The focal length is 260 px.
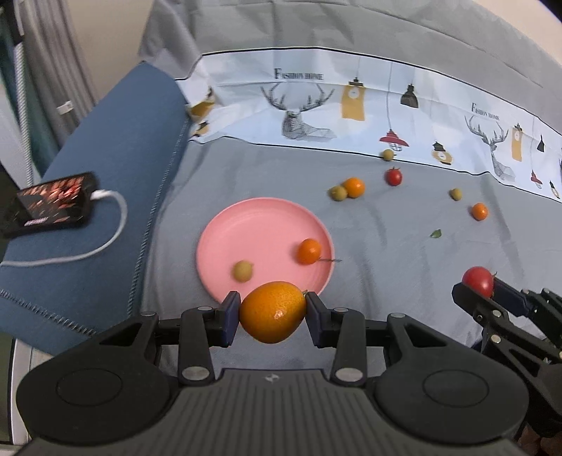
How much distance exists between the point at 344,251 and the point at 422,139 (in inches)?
16.73

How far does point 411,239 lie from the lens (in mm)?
425

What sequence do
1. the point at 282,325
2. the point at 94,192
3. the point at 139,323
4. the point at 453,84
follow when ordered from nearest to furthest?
1. the point at 139,323
2. the point at 282,325
3. the point at 94,192
4. the point at 453,84

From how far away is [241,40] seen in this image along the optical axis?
0.490 m

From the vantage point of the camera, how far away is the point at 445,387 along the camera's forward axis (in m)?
0.047

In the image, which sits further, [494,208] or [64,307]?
[494,208]

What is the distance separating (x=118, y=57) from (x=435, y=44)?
40.10 inches

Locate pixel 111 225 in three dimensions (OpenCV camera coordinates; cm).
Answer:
(-20.0, -1.2, 27.6)

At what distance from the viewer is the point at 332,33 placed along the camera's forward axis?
0.476m

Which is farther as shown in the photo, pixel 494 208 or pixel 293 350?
pixel 494 208

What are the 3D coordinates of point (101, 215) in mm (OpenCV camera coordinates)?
(-213, -23, 270)

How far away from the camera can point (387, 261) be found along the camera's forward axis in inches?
15.76

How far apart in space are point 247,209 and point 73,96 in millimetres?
803

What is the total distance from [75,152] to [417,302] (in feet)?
1.931

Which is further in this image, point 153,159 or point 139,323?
point 153,159

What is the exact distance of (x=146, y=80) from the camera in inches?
17.59

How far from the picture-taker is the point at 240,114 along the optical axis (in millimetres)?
599

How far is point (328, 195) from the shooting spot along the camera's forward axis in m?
0.480

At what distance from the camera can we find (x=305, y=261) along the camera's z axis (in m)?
0.376

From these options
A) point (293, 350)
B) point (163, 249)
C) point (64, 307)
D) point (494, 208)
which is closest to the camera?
point (64, 307)

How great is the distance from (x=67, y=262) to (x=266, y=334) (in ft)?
0.809

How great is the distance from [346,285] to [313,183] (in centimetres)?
21.1

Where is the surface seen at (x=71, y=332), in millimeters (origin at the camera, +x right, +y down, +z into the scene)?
(-214, 103, 198)
